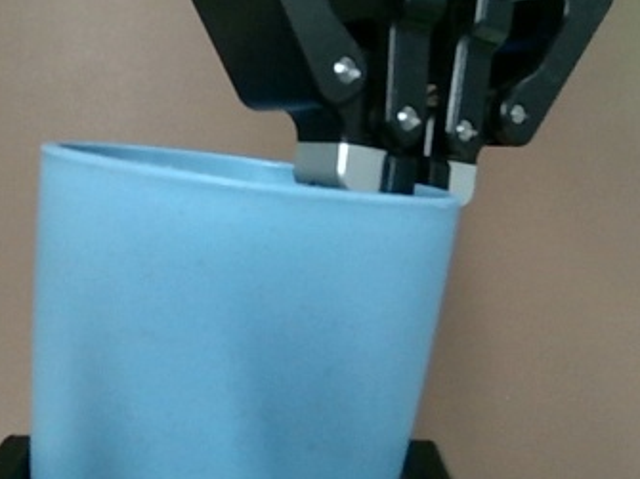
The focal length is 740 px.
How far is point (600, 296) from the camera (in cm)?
60.2
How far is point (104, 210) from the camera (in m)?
0.104
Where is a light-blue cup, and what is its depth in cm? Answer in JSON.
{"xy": [237, 313], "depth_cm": 10.3}
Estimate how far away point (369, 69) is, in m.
0.148
